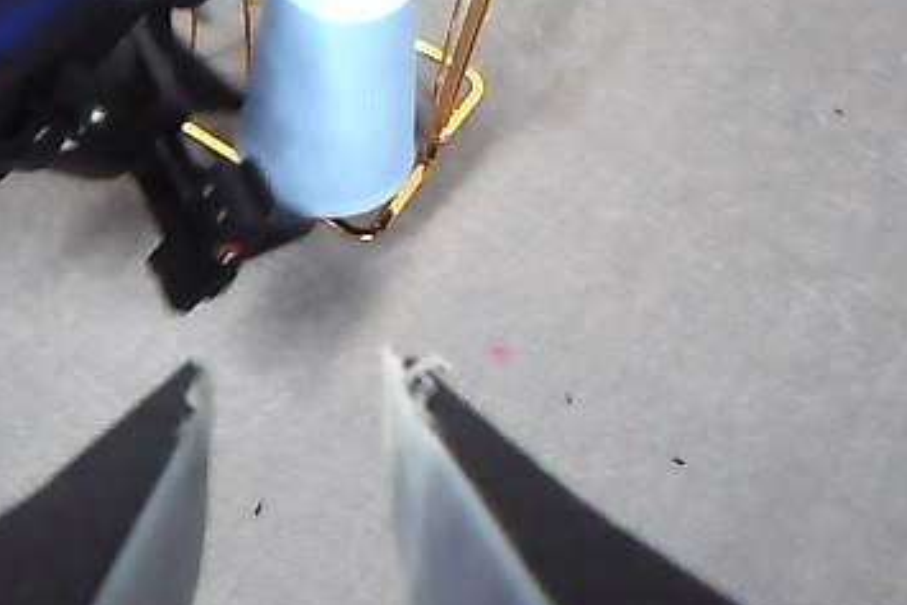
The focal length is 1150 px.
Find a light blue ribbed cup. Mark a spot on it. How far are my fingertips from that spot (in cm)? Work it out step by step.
Where the fingertips would meet: pixel (318, 389), depth ≈ 13.4 cm
Light blue ribbed cup: pixel (330, 108), depth ≈ 45.7 cm
Forward = object depth − fingertip depth = 45.7 − 13.4 = 32.3 cm
Right of the fingertips ≈ 0.5 cm
Down from the fingertips ≈ -4.9 cm
Distance = √(forward² + right² + down²) = √(32.3² + 0.5² + (-4.9)²) = 32.7 cm
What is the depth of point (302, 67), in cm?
44.4
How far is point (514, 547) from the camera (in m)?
0.089
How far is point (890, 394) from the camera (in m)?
0.535
